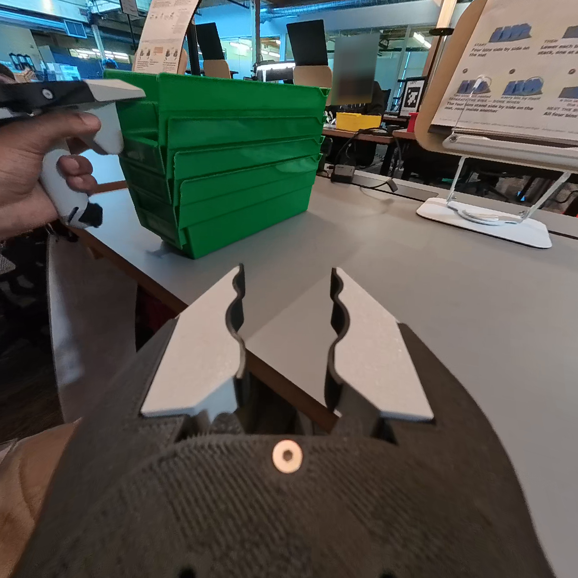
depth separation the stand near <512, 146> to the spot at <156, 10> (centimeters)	59.2
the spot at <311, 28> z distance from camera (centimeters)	153.6
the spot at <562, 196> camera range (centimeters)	321.3
